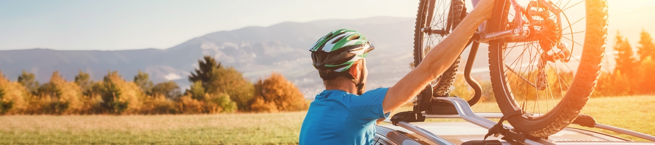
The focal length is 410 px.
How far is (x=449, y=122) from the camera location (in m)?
3.37

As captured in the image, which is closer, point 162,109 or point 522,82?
point 522,82

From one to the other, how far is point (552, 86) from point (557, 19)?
1.07 meters

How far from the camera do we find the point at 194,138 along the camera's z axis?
15.2 metres

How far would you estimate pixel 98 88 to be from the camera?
58781mm

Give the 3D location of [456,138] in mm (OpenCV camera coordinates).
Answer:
(752, 383, 2373)

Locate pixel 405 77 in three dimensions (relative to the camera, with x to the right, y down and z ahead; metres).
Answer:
(0.35, 0.02, 1.83)

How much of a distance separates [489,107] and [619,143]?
75.4ft

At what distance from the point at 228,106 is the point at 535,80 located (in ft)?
183

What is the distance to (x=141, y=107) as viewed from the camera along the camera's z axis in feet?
189

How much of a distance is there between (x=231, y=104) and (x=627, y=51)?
1757 inches

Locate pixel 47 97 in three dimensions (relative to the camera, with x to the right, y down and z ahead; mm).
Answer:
(-38289, 3426, 55844)

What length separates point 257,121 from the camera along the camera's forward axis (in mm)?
24469

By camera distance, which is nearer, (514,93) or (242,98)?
(514,93)

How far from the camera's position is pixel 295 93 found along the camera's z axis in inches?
2349

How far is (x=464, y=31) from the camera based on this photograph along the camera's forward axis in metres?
1.84

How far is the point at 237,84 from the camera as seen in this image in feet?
202

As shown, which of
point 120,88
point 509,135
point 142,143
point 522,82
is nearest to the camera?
point 509,135

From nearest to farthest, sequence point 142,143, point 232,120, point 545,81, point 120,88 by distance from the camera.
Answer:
1. point 545,81
2. point 142,143
3. point 232,120
4. point 120,88

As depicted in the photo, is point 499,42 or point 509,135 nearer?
point 509,135

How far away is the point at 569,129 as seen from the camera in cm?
272

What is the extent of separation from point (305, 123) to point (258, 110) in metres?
54.8

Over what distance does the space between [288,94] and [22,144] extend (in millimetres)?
43757
